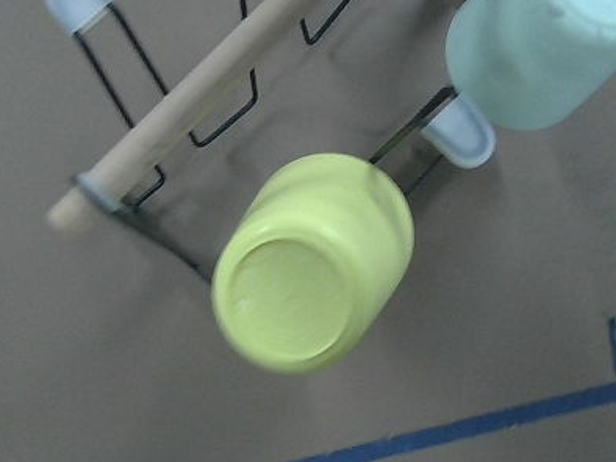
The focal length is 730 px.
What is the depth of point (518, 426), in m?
0.395
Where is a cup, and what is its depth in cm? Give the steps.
Pixel: (316, 259)
Endpoints: (244, 218), (380, 309)
Size in pixels = √((380 − 244)² + (309 − 218)²) = 164 px
Real size ≈ 5.9 cm
Depth = focal length × real size / size in pixels = 730 × 5.9 / 164 = 26.3 cm
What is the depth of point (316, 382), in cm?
39.8
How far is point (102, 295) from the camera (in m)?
0.406
